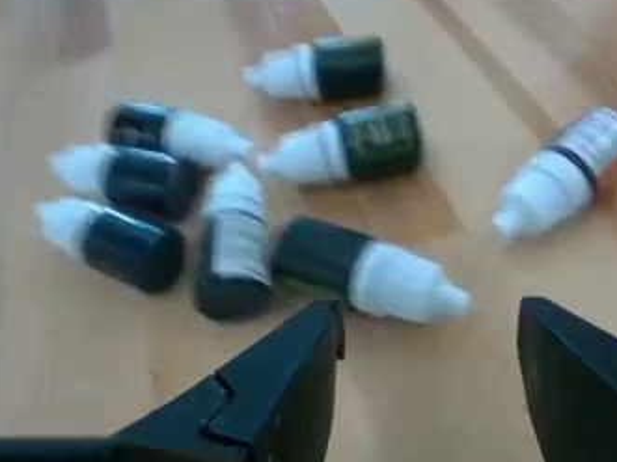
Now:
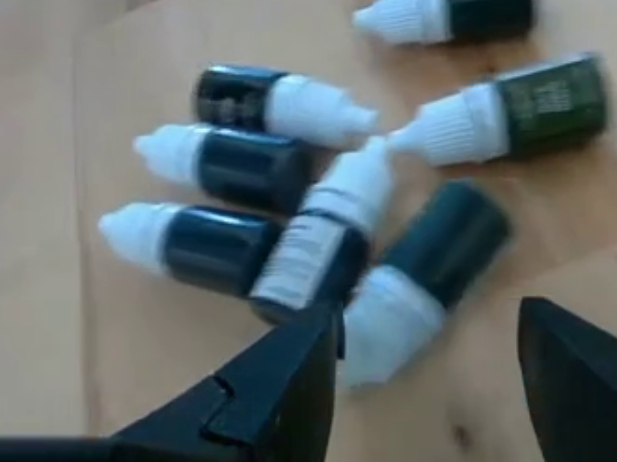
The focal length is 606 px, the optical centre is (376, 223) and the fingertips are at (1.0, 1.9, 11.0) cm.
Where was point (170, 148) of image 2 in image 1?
[82, 163]
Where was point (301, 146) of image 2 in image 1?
[189, 165]
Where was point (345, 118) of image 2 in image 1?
[226, 145]
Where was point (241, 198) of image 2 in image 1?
[140, 203]
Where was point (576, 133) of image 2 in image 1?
[401, 161]
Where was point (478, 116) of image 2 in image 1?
[324, 146]
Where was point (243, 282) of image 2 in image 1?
[142, 271]
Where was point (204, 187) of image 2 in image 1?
[109, 194]
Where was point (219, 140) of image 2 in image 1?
[123, 158]
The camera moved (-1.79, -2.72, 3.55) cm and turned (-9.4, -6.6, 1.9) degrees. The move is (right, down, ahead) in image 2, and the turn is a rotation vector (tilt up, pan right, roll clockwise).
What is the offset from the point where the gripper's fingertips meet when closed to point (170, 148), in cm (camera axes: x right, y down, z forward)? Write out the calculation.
In image 1: (82, 163)
Lens distortion: small
Corrected for the turn = (82, 163) rotated by (9.4, 6.6, -1.9) degrees = (154, 74)
Shift in y = 74 - 148 = -74 px
Pixels from centre = 74 - 223 = -149 px
Depth = (focal length * move down - pixels from centre * move ahead) / shift = (606 * (-2.72) - (-149) * 3.55) / (-74) = (-1648.32 - (-528.95)) / (-74) = -1119.37 / (-74) = 15.1 cm
Right of the camera = (x - centre x) * depth / focal length = (170 - 376) * 15.1 / 606 = -5.1 cm
Down from the camera = (y - centre y) * depth / focal length = (148 - 223) * 15.1 / 606 = -1.9 cm
From the fingertips = (right, down, depth) - fingertips = (-5.1, -1.9, 15.1) - (1.0, 1.9, 11.0) = (-6.1, -3.8, 4.1) cm
Would closing now pinch that exact spot? no
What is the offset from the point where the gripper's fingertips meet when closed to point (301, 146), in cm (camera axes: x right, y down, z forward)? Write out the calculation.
In image 1: (189, 165)
Lens distortion: small
Corrected for the turn = (189, 165) rotated by (9.4, 6.6, -1.9) degrees = (256, 70)
Shift in y = 70 - 146 = -76 px
Pixels from centre = 70 - 223 = -153 px
Depth = (focal length * move down - pixels from centre * move ahead) / shift = (606 * (-2.72) - (-153) * 3.55) / (-76) = (-1648.32 - (-543.15)) / (-76) = -1105.17 / (-76) = 14.5 cm
Right of the camera = (x - centre x) * depth / focal length = (301 - 376) * 14.5 / 606 = -1.8 cm
Down from the camera = (y - centre y) * depth / focal length = (146 - 223) * 14.5 / 606 = -1.8 cm
From the fingertips = (right, down, depth) - fingertips = (-1.8, -1.8, 14.5) - (1.0, 1.9, 11.0) = (-2.8, -3.7, 3.5) cm
Would closing now pinch that exact spot? no
